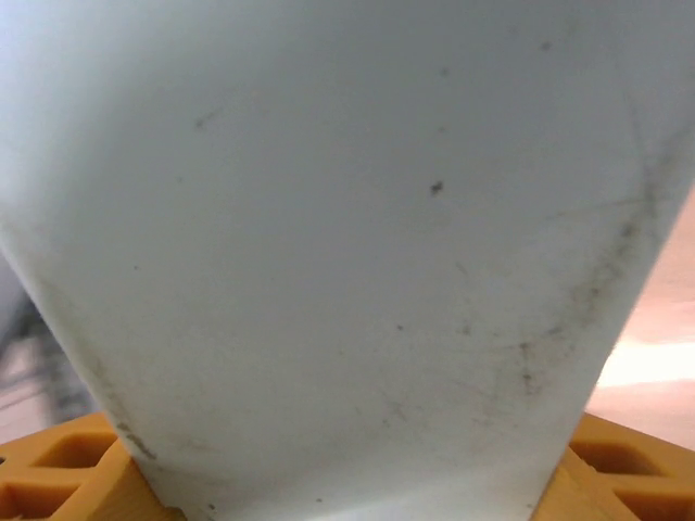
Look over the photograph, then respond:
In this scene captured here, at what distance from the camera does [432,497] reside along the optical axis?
6.5cm

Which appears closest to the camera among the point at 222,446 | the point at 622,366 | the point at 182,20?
the point at 182,20

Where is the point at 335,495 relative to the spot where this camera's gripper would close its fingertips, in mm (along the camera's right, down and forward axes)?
(-3, 1, -29)

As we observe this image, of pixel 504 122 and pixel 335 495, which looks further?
pixel 335 495

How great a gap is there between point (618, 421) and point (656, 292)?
0.070 meters

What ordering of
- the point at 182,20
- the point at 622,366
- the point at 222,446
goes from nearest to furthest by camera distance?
the point at 182,20 < the point at 222,446 < the point at 622,366

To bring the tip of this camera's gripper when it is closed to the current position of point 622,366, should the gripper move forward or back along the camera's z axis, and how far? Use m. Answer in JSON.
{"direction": "forward", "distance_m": 0.103}

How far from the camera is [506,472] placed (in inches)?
2.44

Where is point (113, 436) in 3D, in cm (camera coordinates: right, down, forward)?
(-3.9, 3.0, 7.0)

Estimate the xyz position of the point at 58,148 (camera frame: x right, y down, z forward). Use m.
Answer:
(-0.031, -0.012, 0.045)

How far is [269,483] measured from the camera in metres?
0.064

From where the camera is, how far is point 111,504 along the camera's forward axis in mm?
54

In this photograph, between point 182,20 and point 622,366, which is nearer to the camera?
point 182,20

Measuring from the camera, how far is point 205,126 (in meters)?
0.045

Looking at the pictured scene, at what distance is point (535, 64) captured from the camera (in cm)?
4.2

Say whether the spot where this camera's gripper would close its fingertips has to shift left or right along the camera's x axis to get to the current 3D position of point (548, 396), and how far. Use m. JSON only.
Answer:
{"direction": "right", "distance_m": 0.026}

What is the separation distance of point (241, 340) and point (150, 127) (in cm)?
2.7

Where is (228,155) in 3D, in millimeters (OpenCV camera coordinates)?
(-13, -11, 46)

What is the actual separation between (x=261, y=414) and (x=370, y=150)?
1.52 inches

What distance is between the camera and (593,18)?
0.040 m

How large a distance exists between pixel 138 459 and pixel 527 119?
70mm

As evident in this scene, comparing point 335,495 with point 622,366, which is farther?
point 622,366

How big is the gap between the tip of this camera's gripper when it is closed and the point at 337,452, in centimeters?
3.3

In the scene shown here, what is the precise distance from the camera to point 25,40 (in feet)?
0.136

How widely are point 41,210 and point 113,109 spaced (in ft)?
0.049

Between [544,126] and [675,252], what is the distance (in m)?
0.171

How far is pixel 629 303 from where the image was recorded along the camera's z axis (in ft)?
0.173
